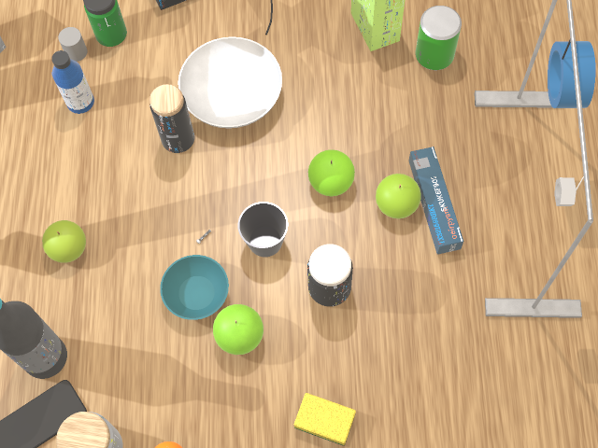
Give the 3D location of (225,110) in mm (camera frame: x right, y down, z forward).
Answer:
(-136, -211, 1800)

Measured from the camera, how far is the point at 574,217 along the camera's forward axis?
170.6 cm

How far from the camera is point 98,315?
165.5cm

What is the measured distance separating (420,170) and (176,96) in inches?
17.50

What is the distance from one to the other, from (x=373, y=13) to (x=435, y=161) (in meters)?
0.29

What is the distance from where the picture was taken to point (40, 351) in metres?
1.50

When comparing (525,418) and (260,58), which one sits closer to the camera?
(525,418)

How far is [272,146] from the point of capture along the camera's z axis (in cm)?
177.3

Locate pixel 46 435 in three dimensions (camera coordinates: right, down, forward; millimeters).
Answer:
(-410, 343, 1571)

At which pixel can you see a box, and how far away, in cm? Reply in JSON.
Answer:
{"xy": [435, 201], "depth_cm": 168.1}

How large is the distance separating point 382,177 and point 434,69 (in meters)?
0.24

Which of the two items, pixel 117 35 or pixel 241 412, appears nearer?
pixel 241 412

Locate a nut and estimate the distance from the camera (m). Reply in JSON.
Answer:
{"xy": [565, 191], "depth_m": 1.364}

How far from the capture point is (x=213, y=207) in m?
1.73

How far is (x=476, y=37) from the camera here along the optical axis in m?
1.85

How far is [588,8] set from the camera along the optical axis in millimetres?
1872

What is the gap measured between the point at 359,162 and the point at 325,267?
0.915ft

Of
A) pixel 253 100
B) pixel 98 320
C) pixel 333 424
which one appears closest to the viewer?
pixel 333 424

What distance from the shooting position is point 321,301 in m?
1.63
